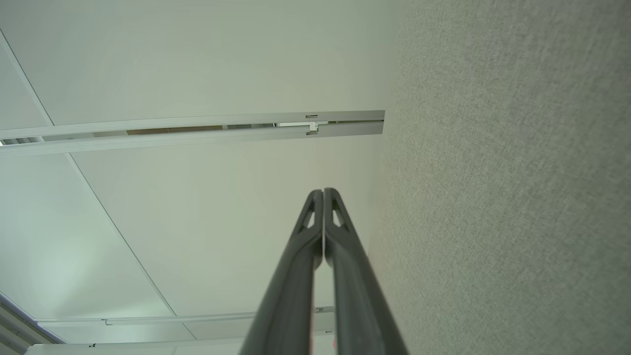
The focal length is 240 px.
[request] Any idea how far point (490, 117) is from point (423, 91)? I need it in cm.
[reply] 10.3 cm.
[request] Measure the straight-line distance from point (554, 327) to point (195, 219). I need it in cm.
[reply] 97.1 cm.
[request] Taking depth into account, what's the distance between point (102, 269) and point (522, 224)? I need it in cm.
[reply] 136.1 cm.
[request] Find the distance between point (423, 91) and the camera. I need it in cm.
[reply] 26.0 cm.
